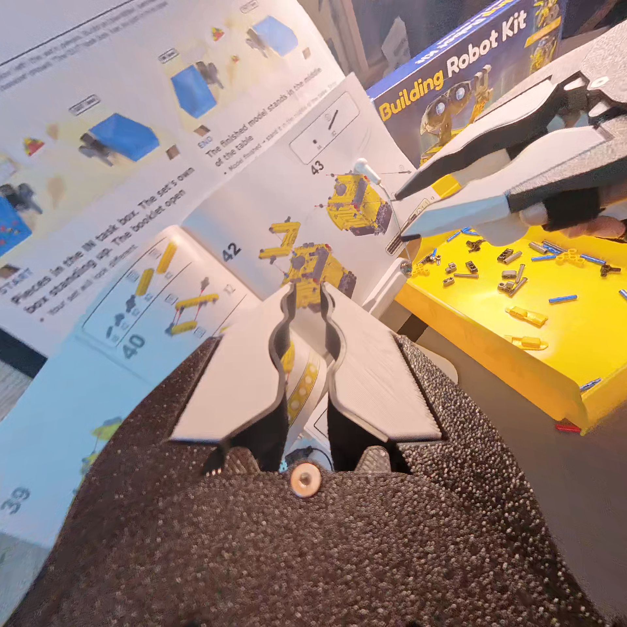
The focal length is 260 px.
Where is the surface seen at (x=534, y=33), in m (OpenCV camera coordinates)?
(0.281, -0.357, 0.335)

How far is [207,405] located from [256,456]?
1.9 centimetres

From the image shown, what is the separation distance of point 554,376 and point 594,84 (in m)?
0.17

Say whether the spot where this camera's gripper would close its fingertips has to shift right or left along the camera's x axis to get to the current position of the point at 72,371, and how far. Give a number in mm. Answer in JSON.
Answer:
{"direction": "left", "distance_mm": 121}

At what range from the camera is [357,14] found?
333 mm

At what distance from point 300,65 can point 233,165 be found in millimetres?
97

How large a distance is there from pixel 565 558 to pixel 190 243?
34.2cm

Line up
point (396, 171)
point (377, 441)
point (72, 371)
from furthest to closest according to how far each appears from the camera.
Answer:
point (396, 171)
point (72, 371)
point (377, 441)

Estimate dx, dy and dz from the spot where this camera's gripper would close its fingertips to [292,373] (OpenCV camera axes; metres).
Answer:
(-0.013, 0.051, 0.009)

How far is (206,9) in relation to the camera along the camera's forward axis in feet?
0.56

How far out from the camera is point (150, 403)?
2.80 inches

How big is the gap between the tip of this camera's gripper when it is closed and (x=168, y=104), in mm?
144

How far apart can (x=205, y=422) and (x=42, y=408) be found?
0.13 m

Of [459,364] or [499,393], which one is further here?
[459,364]

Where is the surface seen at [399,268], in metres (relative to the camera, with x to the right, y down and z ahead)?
(0.070, -0.036, 0.212)

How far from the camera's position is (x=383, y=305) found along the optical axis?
20.2cm

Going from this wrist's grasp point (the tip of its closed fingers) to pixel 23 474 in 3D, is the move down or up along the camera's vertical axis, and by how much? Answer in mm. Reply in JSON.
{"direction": "down", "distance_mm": 95}

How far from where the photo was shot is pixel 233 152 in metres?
0.17

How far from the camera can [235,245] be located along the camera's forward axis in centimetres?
16.8

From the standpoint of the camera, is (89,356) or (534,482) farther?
(534,482)

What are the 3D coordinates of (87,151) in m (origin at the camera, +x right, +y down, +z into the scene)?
(-0.124, -0.089, 0.145)

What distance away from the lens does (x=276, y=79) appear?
7.36 inches

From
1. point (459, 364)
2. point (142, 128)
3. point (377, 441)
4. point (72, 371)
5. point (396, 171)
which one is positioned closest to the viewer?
point (377, 441)

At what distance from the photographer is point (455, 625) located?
0.120 feet

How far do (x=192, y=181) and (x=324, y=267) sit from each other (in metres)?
0.10

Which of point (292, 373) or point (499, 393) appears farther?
point (499, 393)

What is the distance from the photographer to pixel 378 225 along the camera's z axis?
0.702 ft
